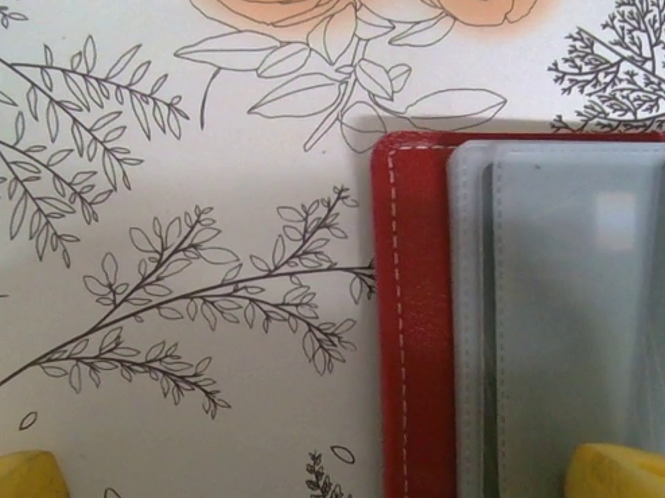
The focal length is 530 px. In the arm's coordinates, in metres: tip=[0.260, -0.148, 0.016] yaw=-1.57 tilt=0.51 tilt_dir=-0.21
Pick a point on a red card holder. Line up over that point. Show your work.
Red card holder: at (411, 360)
Going straight down, the gripper lands at: (314, 462)
Offset right in the image ~ 0.017 m
Offset up in the image ~ 0.019 m
Image right, in the arm's axes = (cos(yaw), sin(yaw)) = (cos(-1.57), sin(-1.57)) = (0.001, -1.000)
Image up, in the arm's axes = (-sin(yaw), cos(yaw)) = (1.000, 0.001)
Move = offset right * image right + offset up * image up = 0.017 * (0.001, -1.000) + 0.019 * (1.000, 0.001) = (0.019, -0.017) m
New position = tip + move = (0.260, -0.148) + (0.019, -0.017) = (0.279, -0.165) m
Distance to move = sqrt(0.019**2 + (-0.017)**2) = 0.025 m
Already lined up (within 0.02 m)? 0.025 >= 0.02, so no
